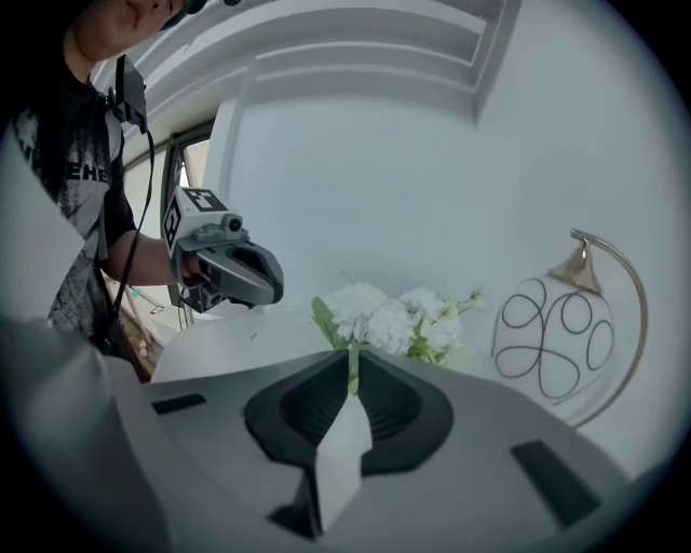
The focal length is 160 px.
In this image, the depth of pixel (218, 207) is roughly 17.8 cm.
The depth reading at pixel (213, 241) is 16.5 cm.
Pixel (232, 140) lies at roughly 47.0 cm from the camera.
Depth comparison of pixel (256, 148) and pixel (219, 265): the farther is pixel (256, 148).
